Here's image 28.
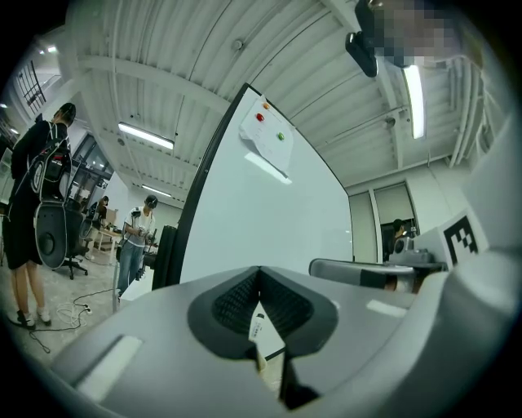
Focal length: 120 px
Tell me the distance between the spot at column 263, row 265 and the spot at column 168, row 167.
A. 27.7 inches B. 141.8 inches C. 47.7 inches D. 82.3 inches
B.
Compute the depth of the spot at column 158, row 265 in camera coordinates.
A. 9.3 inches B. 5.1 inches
B.
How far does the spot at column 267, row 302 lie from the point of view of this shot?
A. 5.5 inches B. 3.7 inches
B.
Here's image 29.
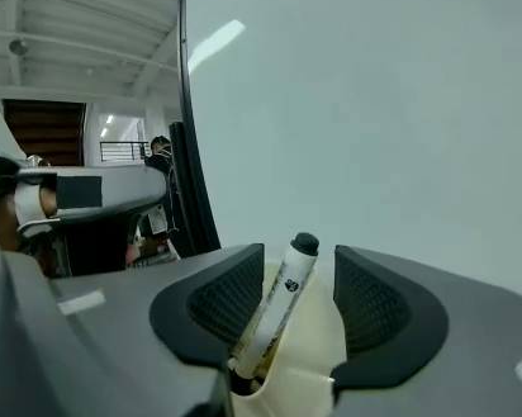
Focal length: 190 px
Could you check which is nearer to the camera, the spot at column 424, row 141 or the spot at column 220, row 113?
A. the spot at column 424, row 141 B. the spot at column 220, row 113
A.
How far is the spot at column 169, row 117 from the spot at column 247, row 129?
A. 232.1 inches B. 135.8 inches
B.
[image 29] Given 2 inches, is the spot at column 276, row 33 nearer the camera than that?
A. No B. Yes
A.
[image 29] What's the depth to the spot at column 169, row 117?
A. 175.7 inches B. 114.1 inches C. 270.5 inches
B.
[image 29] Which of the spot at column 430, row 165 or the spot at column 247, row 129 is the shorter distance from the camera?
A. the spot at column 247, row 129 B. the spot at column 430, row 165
B.
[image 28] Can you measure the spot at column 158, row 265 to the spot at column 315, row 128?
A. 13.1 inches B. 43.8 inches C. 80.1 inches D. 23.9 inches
C.
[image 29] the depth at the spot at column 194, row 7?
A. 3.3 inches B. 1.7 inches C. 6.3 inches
C.
